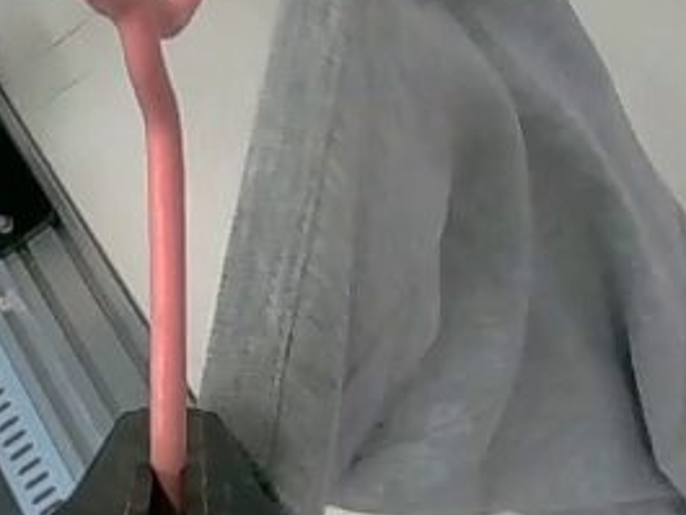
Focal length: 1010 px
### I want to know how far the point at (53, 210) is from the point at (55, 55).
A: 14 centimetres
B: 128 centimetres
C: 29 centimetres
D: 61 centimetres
A

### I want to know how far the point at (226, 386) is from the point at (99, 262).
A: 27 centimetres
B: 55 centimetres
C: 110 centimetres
B

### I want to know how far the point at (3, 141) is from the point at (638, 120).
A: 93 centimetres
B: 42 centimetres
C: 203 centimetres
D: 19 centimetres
B

